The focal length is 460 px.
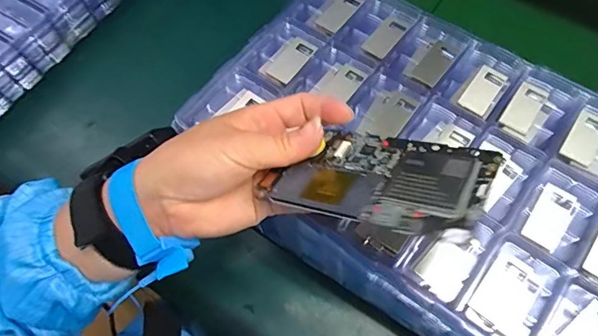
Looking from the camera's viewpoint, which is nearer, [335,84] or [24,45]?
[335,84]

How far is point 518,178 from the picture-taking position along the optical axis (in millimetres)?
309

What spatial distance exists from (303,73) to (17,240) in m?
0.222

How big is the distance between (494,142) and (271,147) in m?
0.167

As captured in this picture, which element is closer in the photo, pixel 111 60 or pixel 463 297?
pixel 463 297

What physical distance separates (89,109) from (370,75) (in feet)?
1.228

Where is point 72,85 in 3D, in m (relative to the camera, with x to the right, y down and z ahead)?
(-0.253, -0.094, 0.541)

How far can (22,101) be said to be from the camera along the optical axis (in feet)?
1.628

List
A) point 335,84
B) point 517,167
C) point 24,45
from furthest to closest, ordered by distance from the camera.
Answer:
point 24,45, point 335,84, point 517,167

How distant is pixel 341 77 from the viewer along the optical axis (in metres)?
0.359

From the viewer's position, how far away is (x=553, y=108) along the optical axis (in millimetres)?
330

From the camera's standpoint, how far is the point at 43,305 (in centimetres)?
29.7

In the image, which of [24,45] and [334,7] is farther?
[24,45]

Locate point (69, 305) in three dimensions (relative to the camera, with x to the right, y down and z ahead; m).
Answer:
(-0.142, 0.086, 0.300)

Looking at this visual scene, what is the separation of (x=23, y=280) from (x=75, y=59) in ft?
1.049

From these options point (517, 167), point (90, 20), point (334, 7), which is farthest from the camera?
point (90, 20)

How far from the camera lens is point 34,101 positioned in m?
0.505

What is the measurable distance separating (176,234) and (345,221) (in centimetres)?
10.7

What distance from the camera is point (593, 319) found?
10.68 inches

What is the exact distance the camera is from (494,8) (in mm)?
551

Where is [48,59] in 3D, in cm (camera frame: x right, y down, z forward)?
(-26.1, -11.4, 50.6)

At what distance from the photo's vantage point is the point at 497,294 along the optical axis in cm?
28.1

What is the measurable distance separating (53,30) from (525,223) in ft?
1.585
